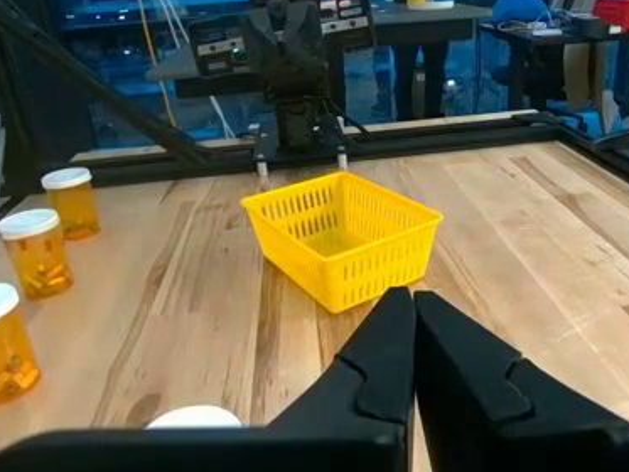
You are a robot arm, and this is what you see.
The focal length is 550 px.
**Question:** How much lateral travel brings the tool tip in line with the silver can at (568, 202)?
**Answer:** not in frame

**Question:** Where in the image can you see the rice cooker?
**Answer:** not in view

